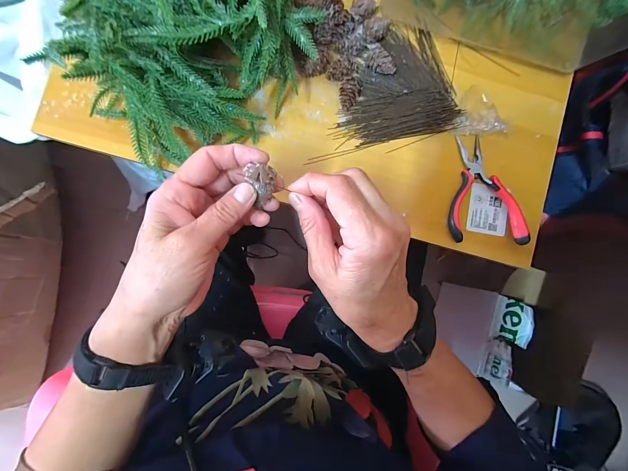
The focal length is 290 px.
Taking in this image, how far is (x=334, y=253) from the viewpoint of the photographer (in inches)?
7.98

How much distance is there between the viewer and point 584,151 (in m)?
0.47

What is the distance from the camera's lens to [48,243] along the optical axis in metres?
0.56

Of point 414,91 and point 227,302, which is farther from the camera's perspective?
point 227,302

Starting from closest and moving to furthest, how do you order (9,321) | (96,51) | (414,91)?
(96,51) → (414,91) → (9,321)

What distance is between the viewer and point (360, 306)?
0.19 m

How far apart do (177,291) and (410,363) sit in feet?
0.56

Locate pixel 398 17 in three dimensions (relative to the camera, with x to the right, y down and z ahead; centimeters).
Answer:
(10.3, -26.7, 35.7)

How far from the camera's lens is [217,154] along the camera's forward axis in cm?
20.5

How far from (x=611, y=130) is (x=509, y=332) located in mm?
434

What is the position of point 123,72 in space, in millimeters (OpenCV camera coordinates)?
(-167, -143, 256)

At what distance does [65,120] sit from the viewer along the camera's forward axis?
0.33 meters

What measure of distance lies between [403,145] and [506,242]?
17.0 centimetres

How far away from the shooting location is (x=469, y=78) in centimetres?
35.8

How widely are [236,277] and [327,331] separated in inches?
9.85

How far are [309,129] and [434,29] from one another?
19.9 centimetres

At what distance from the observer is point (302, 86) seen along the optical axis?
34.5 cm

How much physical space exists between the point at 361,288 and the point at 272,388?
0.556 feet

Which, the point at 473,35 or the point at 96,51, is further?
the point at 473,35

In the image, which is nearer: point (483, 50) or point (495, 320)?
point (483, 50)

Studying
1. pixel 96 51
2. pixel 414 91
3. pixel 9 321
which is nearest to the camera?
pixel 96 51

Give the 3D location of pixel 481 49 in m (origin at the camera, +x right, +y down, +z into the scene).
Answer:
(0.206, -0.228, 0.358)

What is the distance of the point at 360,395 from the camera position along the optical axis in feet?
1.07
